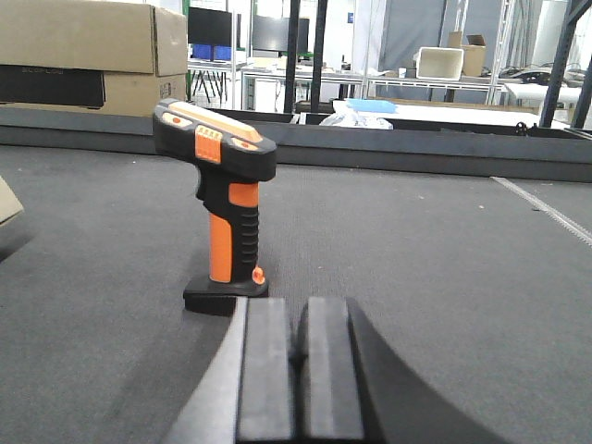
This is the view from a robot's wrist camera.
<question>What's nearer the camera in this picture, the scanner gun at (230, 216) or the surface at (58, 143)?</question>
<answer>scanner gun at (230, 216)</answer>
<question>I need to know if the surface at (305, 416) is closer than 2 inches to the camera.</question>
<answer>nope</answer>
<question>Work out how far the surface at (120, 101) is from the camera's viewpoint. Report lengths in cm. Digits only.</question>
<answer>96.2</answer>
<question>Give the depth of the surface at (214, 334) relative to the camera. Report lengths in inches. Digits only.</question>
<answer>15.3</answer>
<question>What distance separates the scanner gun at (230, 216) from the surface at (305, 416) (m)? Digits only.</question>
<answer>0.319</answer>
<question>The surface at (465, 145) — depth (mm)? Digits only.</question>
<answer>918</answer>
